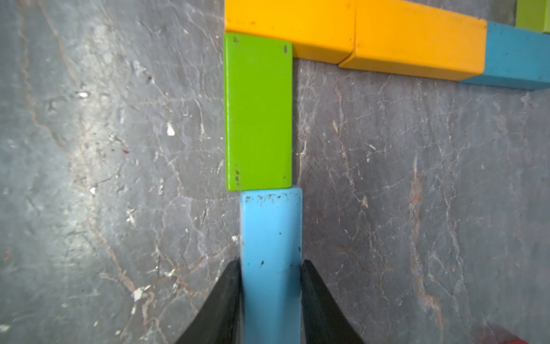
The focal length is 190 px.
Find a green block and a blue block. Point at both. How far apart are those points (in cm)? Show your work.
Green block: at (256, 58), depth ≈ 8.1 cm
Blue block: at (270, 208), depth ≈ 8.4 cm
Gap in the image plane ≈ 6.0 cm
Depth gap = 8.4 − 8.1 = 0.3 cm
Total distance = √(gap in the image plane² + depth gap²) = √(6.0² + 0.3²) = 6.0 cm
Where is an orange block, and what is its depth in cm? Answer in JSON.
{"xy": [316, 24], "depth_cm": 8.7}
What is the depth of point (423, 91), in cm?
12.4
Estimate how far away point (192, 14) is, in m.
0.087
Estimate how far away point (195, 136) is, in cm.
9.0
